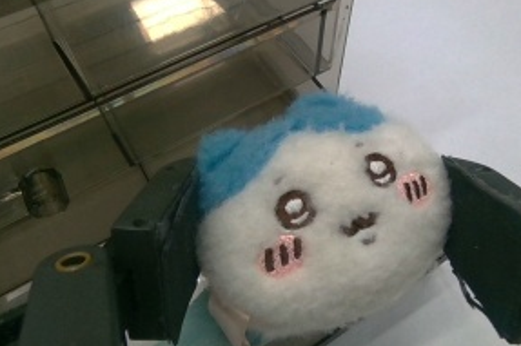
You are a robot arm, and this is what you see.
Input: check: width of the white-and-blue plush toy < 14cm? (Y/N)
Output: Y.
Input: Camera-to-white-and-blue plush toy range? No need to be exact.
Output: 8cm.
